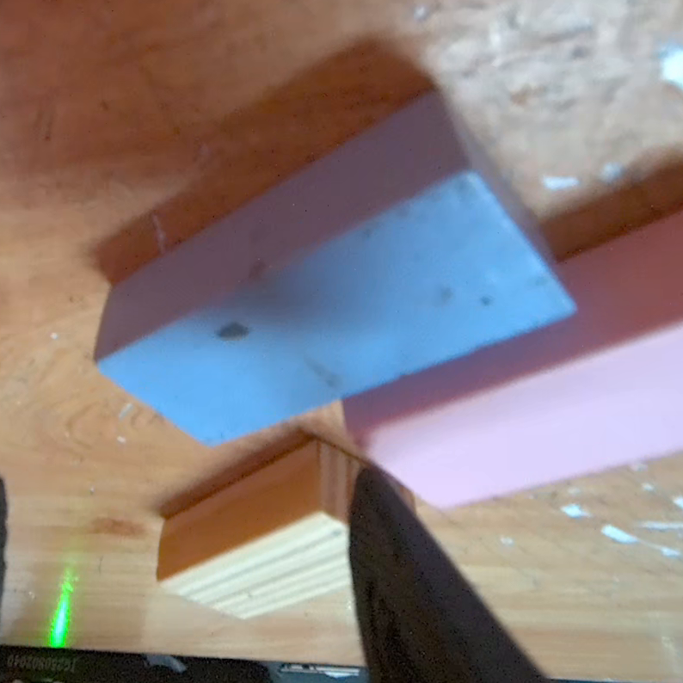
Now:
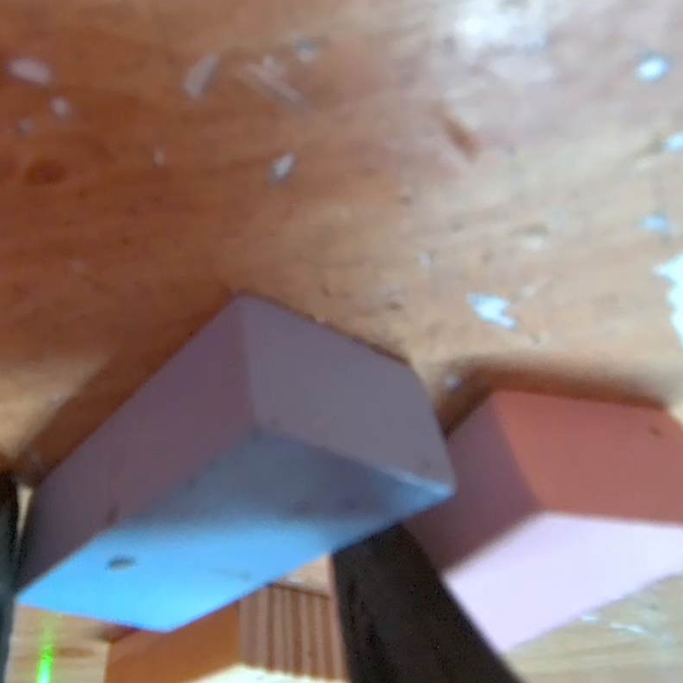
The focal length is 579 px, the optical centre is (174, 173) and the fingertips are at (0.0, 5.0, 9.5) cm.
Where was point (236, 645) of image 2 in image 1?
[317, 495]
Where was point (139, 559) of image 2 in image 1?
[251, 333]
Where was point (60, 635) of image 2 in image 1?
[113, 502]
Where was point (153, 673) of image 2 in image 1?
[216, 535]
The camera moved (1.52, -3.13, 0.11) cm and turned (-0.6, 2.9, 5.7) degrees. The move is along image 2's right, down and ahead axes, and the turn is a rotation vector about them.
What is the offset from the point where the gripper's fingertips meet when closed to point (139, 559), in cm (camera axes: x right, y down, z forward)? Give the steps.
Match in image 1: (251, 333)
Lens distortion: small
Corrected for the turn = (251, 333) rotated by (0.6, -2.9, -5.7) degrees = (236, 319)
Parallax in y = 319 − 559 = -240 px
Pixels from centre = 319 − 173 = 146 px
Depth = (focal length × move down − pixels from centre × move ahead) ÷ parallax = (579 × (-3.13) − 146 × 0.11) ÷ (-240) = (-1812.27 − 16.06) ÷ (-240) = -1828.33 ÷ (-240) = 7.6 cm
Right of the camera ≈ -0.5 cm
Down from the camera ≈ 4.8 cm
From the fingertips = (right, down, depth) − fingertips = (-0.5, 4.8, 7.6) − (0.0, 5.0, 9.5) = (-0.5, -0.2, -1.9) cm
Between the fingers? maybe
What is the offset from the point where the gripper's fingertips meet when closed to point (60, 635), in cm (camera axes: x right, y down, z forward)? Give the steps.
Match in image 1: (113, 502)
Lens distortion: small
Corrected for the turn = (113, 502) rotated by (0.6, -2.9, -5.7) degrees = (116, 502)
Parallax in y = 502 − 635 = -133 px
Pixels from centre = 502 − 173 = 329 px
Depth = (focal length × move down − pixels from centre × move ahead) ÷ parallax = (579 × (-3.13) − 329 × 0.11) ÷ (-133) = (-1812.27 − 36.19) ÷ (-133) = -1848.46 ÷ (-133) = 13.9 cm
Right of the camera ≈ -2.7 cm
Down from the camera ≈ 10.4 cm
From the fingertips = (right, down, depth) − fingertips = (-2.7, 10.4, 13.9) − (0.0, 5.0, 9.5) = (-2.7, 5.4, 4.4) cm
Between the fingers? no
